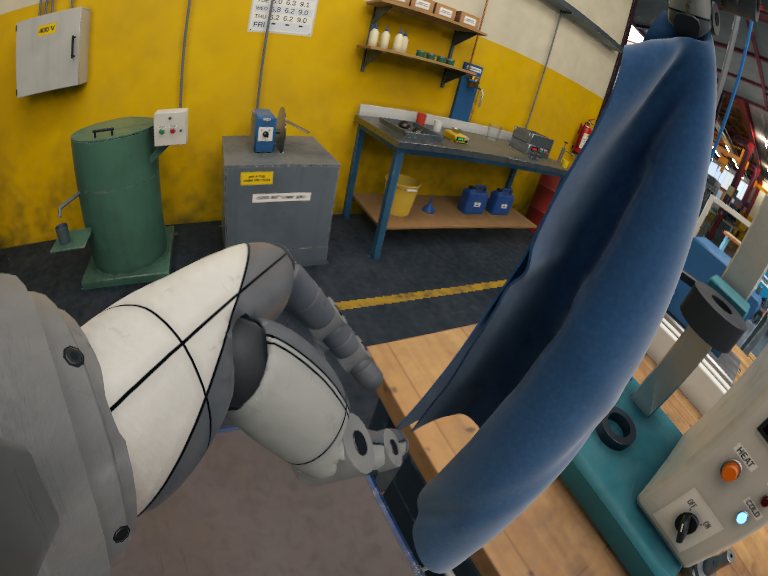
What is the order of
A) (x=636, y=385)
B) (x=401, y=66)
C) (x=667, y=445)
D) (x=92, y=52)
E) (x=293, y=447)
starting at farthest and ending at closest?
(x=401, y=66) > (x=92, y=52) > (x=636, y=385) > (x=667, y=445) > (x=293, y=447)

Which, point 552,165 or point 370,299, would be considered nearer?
point 370,299

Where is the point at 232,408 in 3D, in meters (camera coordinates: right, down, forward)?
(-0.041, 0.032, 0.085)

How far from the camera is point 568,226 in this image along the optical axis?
13.1 cm

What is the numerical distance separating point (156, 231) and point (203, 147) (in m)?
0.726

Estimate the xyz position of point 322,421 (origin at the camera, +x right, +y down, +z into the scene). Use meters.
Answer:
(-0.017, 0.036, 0.090)

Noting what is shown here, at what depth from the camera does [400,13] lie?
2.046 metres

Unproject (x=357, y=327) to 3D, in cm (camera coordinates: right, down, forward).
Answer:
(-14.5, 21.6, 191.9)

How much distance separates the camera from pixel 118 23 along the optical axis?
4.244 feet

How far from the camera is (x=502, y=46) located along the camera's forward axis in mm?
2506

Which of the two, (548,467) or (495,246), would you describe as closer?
(548,467)

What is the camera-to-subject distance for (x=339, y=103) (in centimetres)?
235.7

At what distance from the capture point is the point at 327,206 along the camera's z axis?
206.4cm

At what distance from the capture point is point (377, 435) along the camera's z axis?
13.2cm

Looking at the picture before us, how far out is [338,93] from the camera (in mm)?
2302

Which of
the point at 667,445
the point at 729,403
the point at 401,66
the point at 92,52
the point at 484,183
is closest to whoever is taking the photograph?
the point at 729,403

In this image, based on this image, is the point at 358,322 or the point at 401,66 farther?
the point at 401,66

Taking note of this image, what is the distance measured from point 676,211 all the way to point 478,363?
13.3cm

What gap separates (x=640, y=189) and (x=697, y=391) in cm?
92.1

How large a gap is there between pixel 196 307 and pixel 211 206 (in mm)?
2747

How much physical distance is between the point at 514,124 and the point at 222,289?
12.184 feet

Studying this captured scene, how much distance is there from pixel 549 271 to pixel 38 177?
3.011 meters

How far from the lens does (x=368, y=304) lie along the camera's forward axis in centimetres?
209.5
